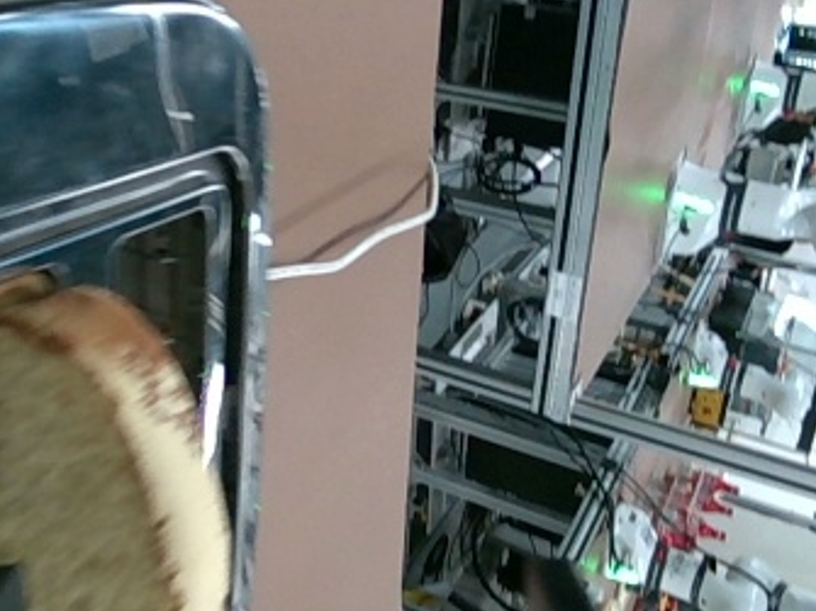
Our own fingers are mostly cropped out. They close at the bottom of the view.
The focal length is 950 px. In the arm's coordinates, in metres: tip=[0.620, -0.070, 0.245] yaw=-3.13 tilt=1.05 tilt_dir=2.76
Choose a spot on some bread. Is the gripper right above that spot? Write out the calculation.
Bread: pixel (57, 444)
Spot straight below the gripper: (150, 524)
Error right in the image ~ -0.003 m
Error up in the image ~ 0.013 m
Image right, in the arm's axes = (cos(yaw), sin(yaw)) = (cos(-3.13), sin(-3.13)) = (-1.000, -0.012)
Image up, in the arm's axes = (-sin(yaw), cos(yaw)) = (0.012, -1.000)
Move = error right * image right + error up * image up = -0.003 * (-1.000, -0.012) + 0.013 * (0.012, -1.000) = (0.003, -0.013) m
Goal = tip + move = (0.620, -0.070) + (0.003, -0.013) = (0.623, -0.083) m
Distance to move = sqrt(0.003**2 + (-0.013)**2) = 0.013 m
Lined up (within 0.02 m)? 0.013 < 0.02, so yes
